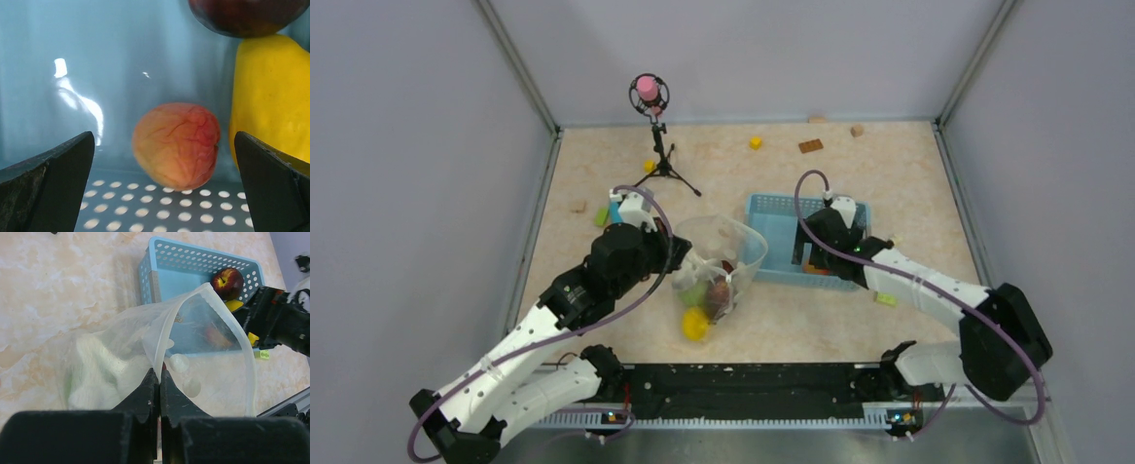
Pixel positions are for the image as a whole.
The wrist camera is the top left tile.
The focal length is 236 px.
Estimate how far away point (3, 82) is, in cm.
21.6
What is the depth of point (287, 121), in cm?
14.0
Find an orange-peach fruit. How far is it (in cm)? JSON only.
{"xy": [177, 144], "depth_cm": 15.3}
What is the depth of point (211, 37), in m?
0.19
